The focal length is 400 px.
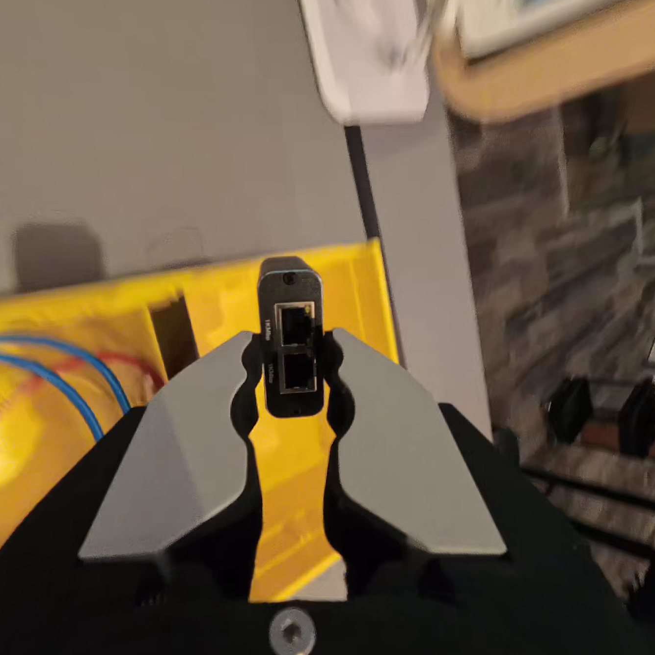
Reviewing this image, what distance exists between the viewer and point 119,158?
278 millimetres

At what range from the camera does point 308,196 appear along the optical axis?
0.386m

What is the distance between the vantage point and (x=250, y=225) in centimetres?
34.4

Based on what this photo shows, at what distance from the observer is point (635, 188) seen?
119.99 inches

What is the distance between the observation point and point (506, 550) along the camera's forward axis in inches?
2.49

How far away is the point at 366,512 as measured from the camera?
0.068 metres

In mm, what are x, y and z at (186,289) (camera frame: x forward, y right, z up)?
(217, -80, 20)

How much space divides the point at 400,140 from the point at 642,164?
350.0cm

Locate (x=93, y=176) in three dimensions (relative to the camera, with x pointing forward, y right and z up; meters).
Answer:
(0.267, -0.161, 0.102)

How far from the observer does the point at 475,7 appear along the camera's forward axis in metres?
0.283

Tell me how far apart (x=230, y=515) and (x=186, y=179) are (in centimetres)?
29.8

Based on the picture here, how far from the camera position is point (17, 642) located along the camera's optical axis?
0.152ft

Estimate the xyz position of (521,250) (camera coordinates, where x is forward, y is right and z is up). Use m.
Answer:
(2.164, 0.985, 0.385)

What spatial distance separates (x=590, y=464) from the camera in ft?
9.281

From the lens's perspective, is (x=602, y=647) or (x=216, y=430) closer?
(x=602, y=647)

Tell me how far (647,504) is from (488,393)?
699 millimetres

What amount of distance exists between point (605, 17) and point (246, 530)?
34.2 cm

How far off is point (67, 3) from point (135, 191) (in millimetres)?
117

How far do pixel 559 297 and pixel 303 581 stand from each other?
2.624 metres
